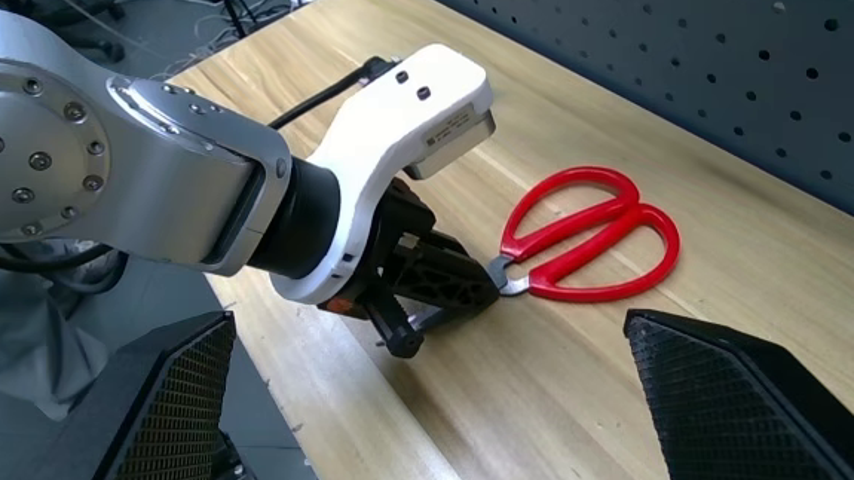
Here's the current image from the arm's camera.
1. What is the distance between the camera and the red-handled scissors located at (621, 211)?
Estimated at 324 mm.
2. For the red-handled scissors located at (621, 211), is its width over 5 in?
No
